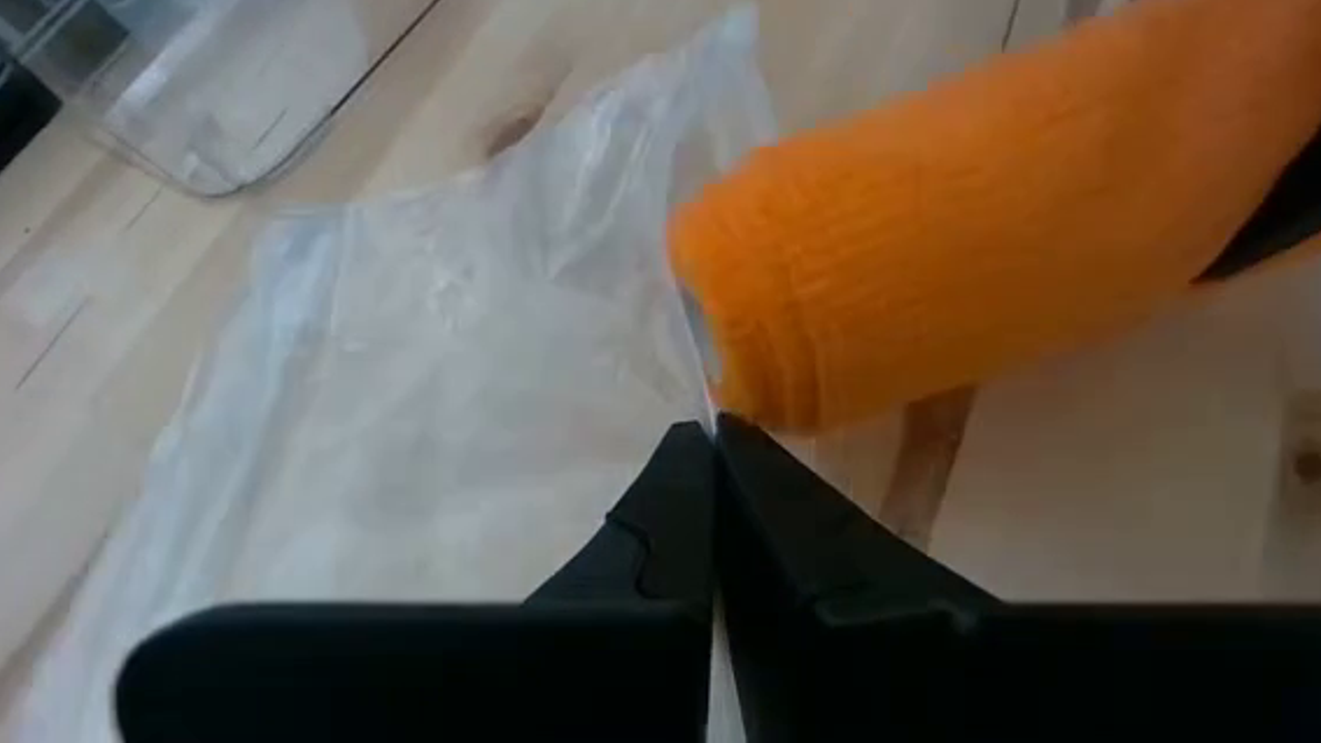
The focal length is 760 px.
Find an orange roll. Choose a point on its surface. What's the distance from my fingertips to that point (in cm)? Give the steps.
Where the fingertips would meet: at (705, 463), depth ≈ 11.0 cm
Orange roll: at (968, 229), depth ≈ 10.1 cm
Ahead = object depth - fingertip depth = 10.1 - 11.0 = -0.9 cm
Right of the fingertips ≈ 3.5 cm
Down from the fingertips ≈ -3.3 cm
Distance = √(ahead² + right² + down²) = √((-0.9)² + 3.5² + (-3.3)²) = 4.9 cm
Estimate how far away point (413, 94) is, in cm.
24.9
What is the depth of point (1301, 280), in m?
0.141
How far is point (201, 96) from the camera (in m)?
0.282
